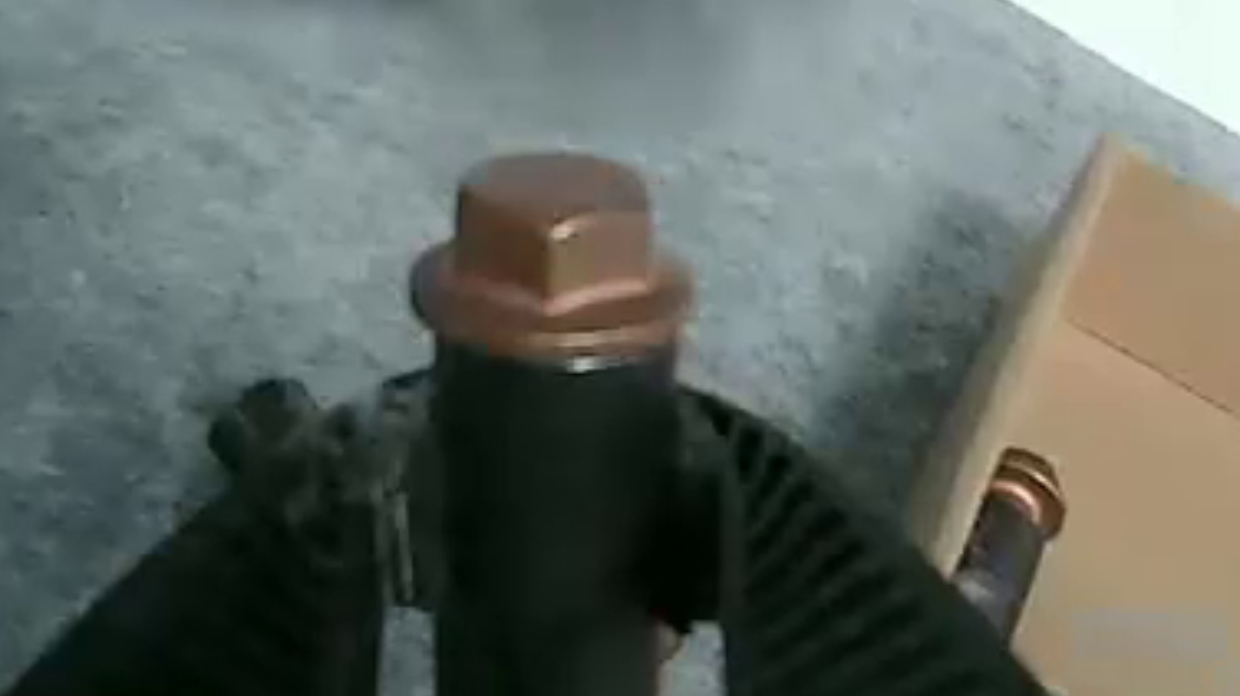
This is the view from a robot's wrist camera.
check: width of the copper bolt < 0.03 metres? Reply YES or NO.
YES

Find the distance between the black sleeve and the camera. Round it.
~0.11 metres

